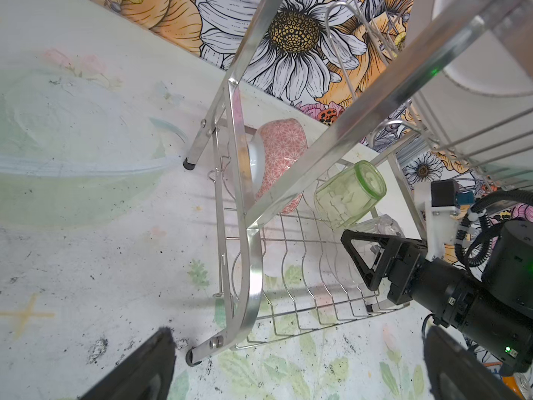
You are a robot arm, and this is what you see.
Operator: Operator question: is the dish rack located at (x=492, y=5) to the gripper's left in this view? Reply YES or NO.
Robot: NO
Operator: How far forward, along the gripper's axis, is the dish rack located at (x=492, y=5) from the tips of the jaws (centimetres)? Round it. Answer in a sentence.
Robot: Projected onto the approach axis, the distance from the fingertips to the dish rack located at (x=492, y=5) comes to 4 centimetres.
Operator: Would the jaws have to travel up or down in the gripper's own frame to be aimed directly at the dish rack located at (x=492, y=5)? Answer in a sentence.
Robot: In the gripper's frame, pointing straight at the dish rack located at (x=492, y=5) requires the gripper to move up.
